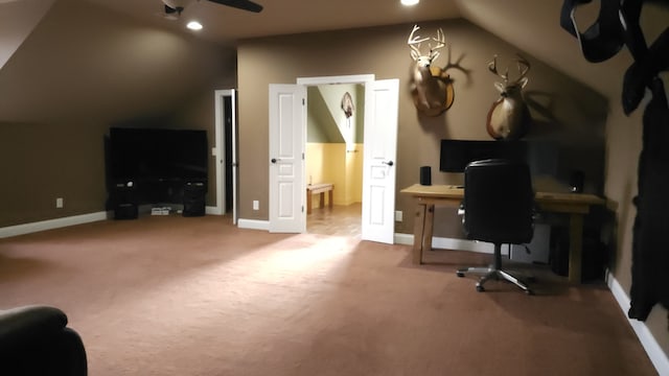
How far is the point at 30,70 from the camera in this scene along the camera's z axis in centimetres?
456

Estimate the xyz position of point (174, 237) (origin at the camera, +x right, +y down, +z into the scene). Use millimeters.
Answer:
(-2011, 622, 5238)

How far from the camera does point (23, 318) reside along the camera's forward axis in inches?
46.3

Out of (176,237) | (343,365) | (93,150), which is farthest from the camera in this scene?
(93,150)

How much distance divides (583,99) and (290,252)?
342 cm

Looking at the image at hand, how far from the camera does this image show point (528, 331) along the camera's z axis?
263 centimetres

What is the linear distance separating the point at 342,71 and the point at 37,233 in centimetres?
441

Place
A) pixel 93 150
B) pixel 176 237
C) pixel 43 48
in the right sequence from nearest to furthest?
1. pixel 43 48
2. pixel 176 237
3. pixel 93 150

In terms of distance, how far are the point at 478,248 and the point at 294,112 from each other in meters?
2.83

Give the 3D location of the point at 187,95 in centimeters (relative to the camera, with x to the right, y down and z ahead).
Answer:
(-246, -155, 700)

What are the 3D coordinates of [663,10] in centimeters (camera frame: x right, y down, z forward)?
(138, -74, 175)

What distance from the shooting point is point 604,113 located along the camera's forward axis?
4145 millimetres

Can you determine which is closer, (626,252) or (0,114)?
(626,252)

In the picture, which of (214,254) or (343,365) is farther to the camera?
(214,254)

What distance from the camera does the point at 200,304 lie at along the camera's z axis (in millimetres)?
3029

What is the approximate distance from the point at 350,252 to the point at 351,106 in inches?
180

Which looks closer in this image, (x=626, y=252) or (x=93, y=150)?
(x=626, y=252)

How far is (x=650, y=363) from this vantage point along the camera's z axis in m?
2.25

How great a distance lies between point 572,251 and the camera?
11.8 ft

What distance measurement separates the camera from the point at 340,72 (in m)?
5.23

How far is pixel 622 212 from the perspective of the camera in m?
3.29

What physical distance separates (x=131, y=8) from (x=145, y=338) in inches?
138

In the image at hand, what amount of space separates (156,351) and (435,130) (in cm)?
366
